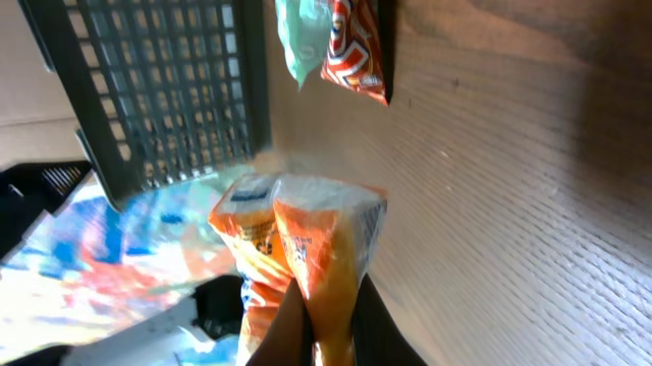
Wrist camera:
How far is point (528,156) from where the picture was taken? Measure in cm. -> Somewhere near 12.3 cm.
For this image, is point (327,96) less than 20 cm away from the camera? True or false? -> false
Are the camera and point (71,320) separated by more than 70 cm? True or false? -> true
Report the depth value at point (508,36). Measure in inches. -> Around 4.8 in.
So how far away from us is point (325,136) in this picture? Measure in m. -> Approximately 0.329 m.
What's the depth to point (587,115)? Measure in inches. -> Point (587,115) sits about 4.0 in away.
